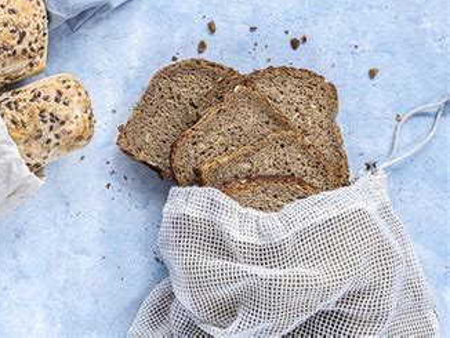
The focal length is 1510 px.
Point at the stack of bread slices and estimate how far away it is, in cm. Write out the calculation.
Pixel: (239, 131)
Edge pixels: (131, 115), (344, 151)
Apparent size = √((344 − 131)² + (151 − 115)²) = 216 px
Actual size ≈ 17.4 cm
Depth = focal length × actual size ÷ apparent size = 1510 × 17.4 ÷ 216 = 121.6 cm
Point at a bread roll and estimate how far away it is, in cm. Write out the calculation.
Pixel: (47, 119)
Edge pixels: (6, 124), (91, 112)
Apparent size = √((91 − 6)² + (124 − 112)²) = 86 px
Actual size ≈ 6.6 cm
Depth = focal length × actual size ÷ apparent size = 1510 × 6.6 ÷ 86 = 115.9 cm
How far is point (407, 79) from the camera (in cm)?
126.4
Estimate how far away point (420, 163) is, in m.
1.264
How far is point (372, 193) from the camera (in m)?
1.188
